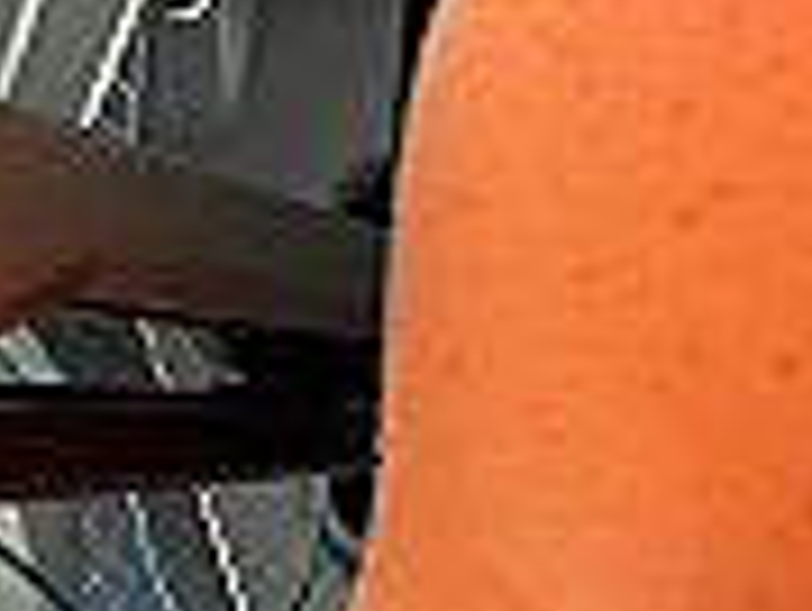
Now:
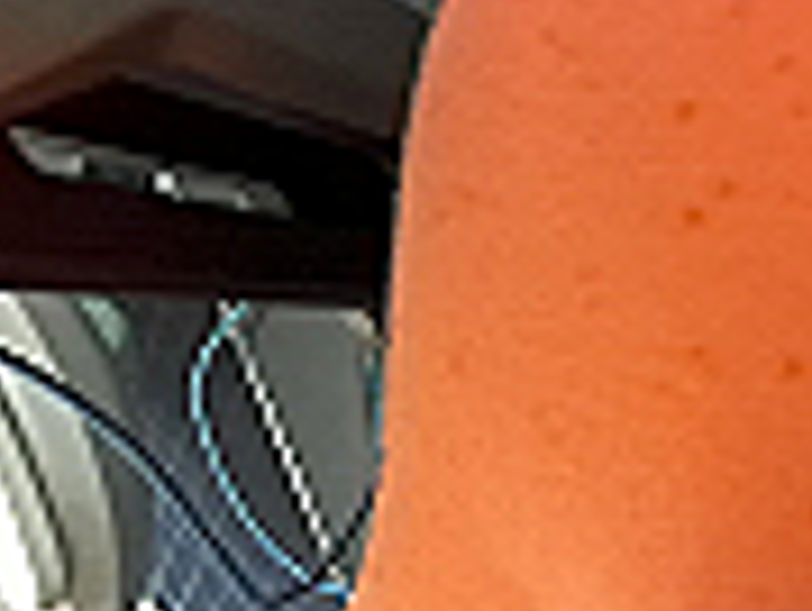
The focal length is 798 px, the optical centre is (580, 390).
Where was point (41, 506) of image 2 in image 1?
out of view
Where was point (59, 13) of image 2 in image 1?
out of view
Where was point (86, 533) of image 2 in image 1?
out of view
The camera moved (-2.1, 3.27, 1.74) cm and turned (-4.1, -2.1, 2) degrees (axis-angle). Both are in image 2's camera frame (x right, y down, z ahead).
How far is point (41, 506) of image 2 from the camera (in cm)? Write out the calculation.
Same point in image 1: out of view, so can't triangulate
Depth ≈ 49.3 cm
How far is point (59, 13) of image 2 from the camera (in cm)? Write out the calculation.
Same point in image 1: out of view, so can't triangulate
Depth ≈ 11.8 cm
